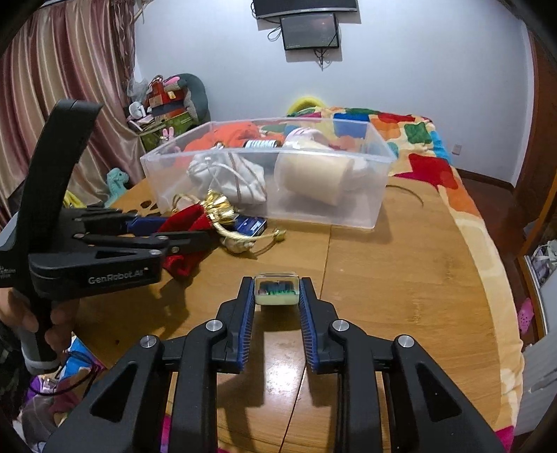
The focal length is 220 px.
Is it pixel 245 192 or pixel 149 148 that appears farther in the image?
pixel 149 148

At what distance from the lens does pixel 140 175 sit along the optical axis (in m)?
1.646

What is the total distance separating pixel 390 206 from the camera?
229 millimetres

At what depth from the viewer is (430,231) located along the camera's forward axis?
7.47 inches

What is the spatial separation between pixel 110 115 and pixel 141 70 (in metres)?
0.700

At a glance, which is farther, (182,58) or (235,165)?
(182,58)

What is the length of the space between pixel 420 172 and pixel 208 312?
23.31 inches

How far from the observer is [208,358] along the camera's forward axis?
5.9 cm

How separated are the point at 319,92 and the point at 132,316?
1735 mm

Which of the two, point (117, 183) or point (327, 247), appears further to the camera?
point (117, 183)

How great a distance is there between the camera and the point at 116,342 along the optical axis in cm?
11.3

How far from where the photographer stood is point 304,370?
0.104 m

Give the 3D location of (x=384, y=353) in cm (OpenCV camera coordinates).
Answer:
(4.0, 4.7, 6.3)

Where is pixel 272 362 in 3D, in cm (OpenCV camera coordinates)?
(-0.3, 7.9, 10.8)

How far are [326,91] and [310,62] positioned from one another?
25.7cm

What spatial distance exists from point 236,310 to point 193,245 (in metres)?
0.093

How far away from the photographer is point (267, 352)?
0.114 metres

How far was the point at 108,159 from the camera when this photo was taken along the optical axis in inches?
55.63

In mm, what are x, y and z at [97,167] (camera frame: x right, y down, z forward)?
(-1541, -514, 1319)

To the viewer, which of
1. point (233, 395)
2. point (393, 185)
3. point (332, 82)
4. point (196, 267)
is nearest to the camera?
point (233, 395)

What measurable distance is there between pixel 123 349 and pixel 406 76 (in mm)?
1871

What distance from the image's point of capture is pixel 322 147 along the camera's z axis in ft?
0.670

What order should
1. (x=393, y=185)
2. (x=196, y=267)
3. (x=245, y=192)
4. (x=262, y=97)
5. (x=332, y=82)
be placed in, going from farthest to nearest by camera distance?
(x=262, y=97) > (x=332, y=82) > (x=393, y=185) > (x=245, y=192) > (x=196, y=267)
